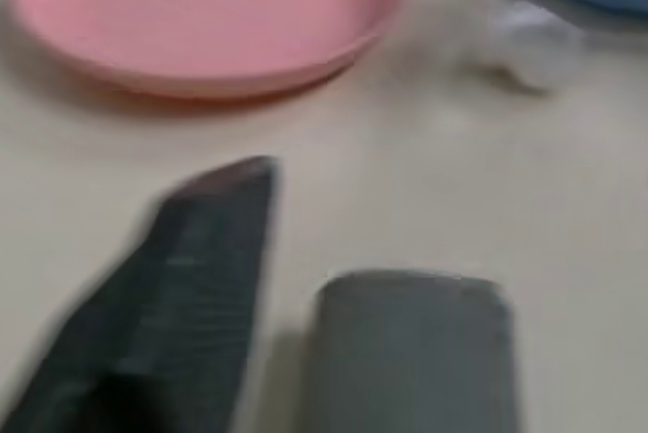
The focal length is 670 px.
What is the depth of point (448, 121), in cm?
31.3
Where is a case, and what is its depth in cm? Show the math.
Position in the image: (408, 385)
Opposite edges: (301, 394), (516, 394)
Size in pixels = 516 - 301 = 215 px
True size: about 5.8 cm
Depth = focal length * true size / size in pixels = 670 * 5.8 / 215 = 18.1 cm
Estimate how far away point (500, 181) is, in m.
0.283
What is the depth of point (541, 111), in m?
0.325
